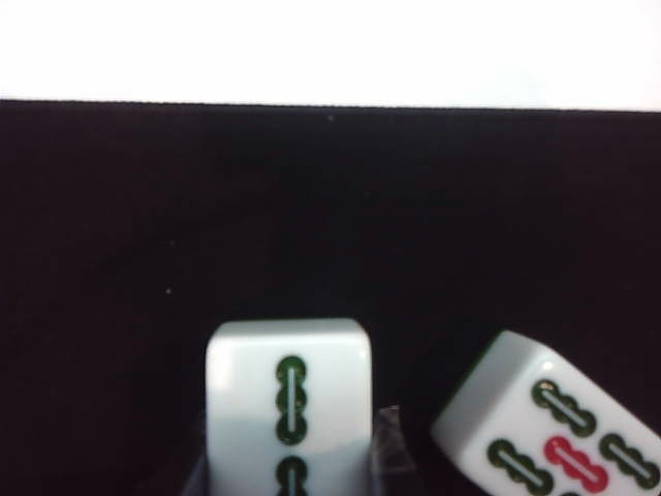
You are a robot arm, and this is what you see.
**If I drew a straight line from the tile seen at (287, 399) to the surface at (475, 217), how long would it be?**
2.6 inches.

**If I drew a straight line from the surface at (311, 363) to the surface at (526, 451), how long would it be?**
2.0 inches.

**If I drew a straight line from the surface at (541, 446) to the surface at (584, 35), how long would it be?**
4.1 inches.

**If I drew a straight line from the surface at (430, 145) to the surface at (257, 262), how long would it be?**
2.1 inches.

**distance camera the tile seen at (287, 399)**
3.7 inches.

